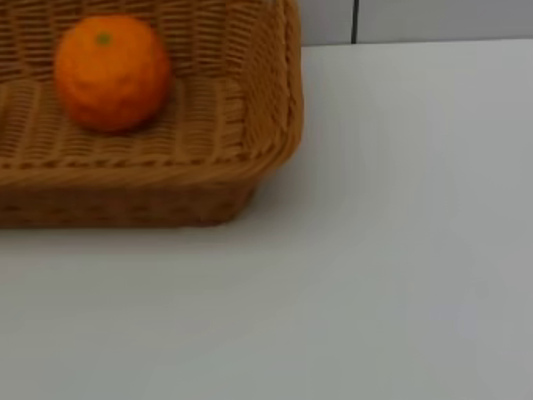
Claim one: the orange at (110, 66) is longer than the tan basket at (192, 168). Claim two: the orange at (110, 66) is shorter than the tan basket at (192, 168). Which one can be rejected, claim one or claim two? -> claim one
Which edge of the photo, right or left, is the orange at (110, 66) farther from? -> right
